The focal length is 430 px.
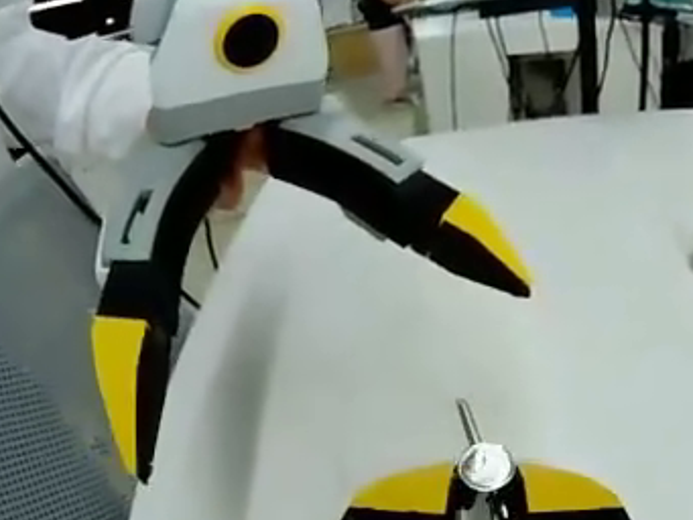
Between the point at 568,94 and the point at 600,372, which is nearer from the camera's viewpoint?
the point at 600,372

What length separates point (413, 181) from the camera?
0.577ft

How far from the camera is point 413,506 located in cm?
8.2

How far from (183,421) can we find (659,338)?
0.26m

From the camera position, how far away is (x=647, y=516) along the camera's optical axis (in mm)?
106

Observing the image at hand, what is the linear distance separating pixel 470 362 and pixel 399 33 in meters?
3.48

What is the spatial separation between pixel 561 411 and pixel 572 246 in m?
0.13

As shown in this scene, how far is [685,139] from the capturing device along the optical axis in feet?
1.14

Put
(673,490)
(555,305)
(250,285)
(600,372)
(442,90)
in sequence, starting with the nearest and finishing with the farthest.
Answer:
(673,490)
(600,372)
(555,305)
(250,285)
(442,90)

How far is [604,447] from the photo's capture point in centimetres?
13.7

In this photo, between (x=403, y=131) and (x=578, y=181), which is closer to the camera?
(x=578, y=181)

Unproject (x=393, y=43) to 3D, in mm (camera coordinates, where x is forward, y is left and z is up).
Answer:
(3182, -287, 1760)

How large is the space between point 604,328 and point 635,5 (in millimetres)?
1802

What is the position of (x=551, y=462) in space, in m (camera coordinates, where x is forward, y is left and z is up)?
(0.141, -0.077, -0.081)

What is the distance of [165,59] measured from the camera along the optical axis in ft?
0.46

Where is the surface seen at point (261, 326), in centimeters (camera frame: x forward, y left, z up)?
(27.2, 5.6, -4.1)

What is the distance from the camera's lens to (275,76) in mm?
162

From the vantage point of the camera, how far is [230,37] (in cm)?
14.1

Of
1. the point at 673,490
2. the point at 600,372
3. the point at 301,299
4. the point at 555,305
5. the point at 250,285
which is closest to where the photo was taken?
the point at 673,490

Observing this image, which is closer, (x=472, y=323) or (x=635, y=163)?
(x=472, y=323)

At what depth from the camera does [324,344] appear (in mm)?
241

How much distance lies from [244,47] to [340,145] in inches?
2.41

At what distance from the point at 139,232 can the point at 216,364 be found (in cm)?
12.9
